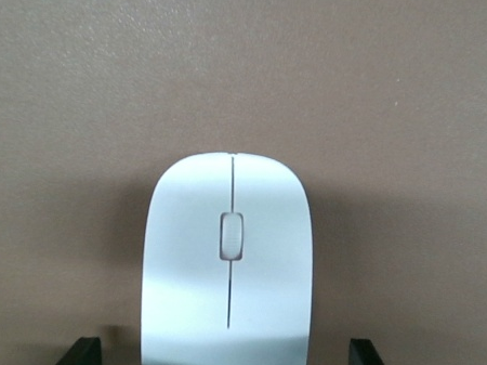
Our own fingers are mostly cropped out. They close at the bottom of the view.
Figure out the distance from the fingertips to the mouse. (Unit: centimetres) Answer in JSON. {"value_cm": 4}
